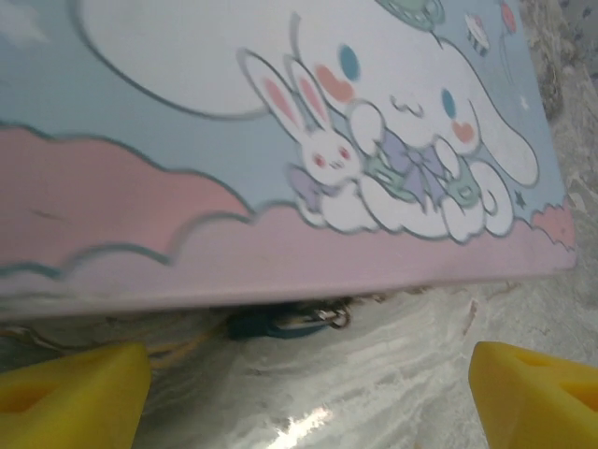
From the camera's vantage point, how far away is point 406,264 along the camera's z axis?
0.233 ft

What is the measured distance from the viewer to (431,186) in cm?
8.2

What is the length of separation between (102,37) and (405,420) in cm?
17.3

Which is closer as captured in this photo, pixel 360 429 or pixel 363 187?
pixel 363 187

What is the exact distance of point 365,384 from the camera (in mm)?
152

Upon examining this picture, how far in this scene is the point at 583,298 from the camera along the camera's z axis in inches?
11.90

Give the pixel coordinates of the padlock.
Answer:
[280, 323]

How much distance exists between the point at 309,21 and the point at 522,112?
91mm

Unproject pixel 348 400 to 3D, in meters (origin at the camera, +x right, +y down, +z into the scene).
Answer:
(0.018, 0.070, 0.145)

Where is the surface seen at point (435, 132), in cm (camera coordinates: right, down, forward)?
(3.2, -2.2, 8.8)

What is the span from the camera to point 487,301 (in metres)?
0.22

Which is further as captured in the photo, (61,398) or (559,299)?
(559,299)

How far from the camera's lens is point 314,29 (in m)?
0.07

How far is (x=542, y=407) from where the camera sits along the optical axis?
0.07 meters

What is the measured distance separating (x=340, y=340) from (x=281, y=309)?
42 mm

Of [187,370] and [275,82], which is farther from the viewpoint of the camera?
[187,370]

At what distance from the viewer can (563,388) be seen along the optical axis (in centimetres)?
6.7

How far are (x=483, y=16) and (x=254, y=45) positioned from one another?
9.9 centimetres
